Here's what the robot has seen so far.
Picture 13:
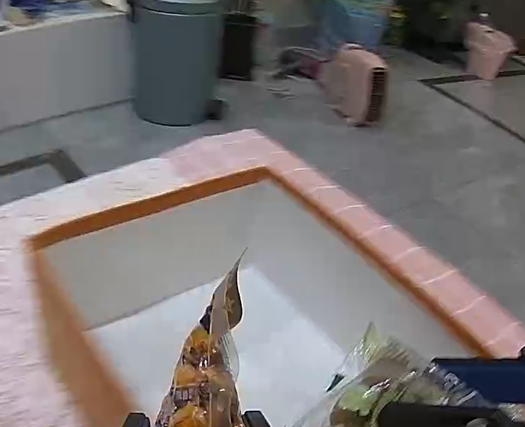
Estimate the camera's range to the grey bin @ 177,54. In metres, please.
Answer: The camera is 1.54 meters from the grey bin @ 177,54.
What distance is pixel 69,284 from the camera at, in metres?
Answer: It's about 0.40 meters away.
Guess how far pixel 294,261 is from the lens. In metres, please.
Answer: Somewhere near 0.47 meters.
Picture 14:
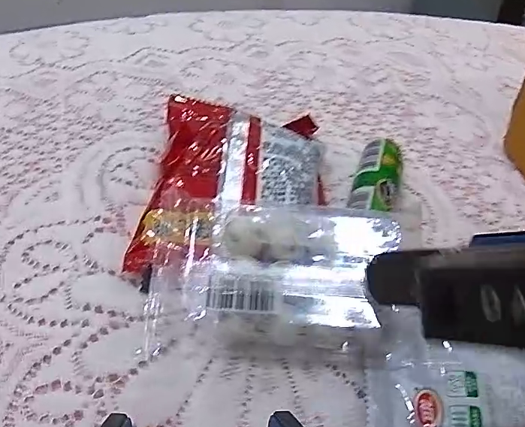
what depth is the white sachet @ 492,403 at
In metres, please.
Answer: Estimated at 0.20 meters.
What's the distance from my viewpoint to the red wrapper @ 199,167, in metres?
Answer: That's 0.26 meters.
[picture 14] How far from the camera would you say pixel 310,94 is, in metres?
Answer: Approximately 0.36 meters.
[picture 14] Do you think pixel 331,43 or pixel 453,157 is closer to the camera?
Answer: Pixel 453,157, by the look of it.
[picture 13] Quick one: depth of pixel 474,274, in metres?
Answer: It's about 1.30 meters away.
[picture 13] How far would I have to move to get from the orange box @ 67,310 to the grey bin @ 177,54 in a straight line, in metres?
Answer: Just about 1.33 meters.
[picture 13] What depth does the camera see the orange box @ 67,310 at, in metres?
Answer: 0.31 meters, roughly.
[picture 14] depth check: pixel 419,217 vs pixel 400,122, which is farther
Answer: Pixel 400,122 is deeper.
